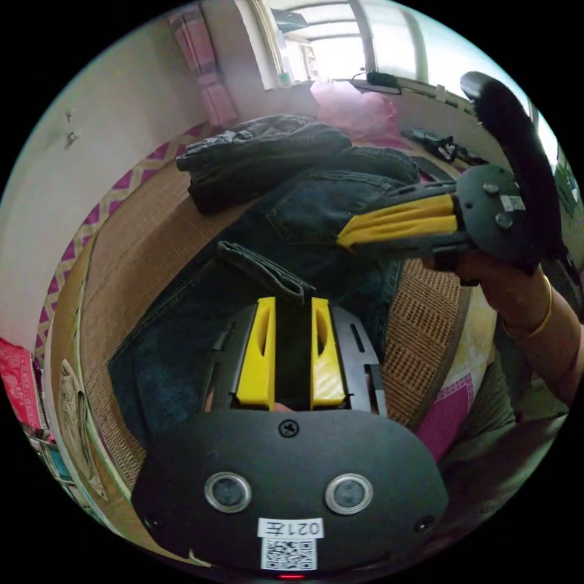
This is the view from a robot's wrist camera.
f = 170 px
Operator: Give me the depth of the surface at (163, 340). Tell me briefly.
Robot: The depth of the surface at (163, 340) is 19.9 cm.
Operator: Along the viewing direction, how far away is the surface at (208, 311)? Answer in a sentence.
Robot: By my estimate, the surface at (208, 311) is 20.7 cm from the camera.
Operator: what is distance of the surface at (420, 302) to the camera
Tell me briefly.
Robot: The camera depth at the surface at (420, 302) is 18.5 cm.
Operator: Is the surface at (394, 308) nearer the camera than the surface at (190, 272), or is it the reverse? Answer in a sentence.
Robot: Between the surface at (190, 272) and the surface at (394, 308), the nearer to the camera turns out to be the surface at (394, 308).
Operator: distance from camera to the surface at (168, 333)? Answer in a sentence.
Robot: The distance between the lens and the surface at (168, 333) is 20.2 cm.
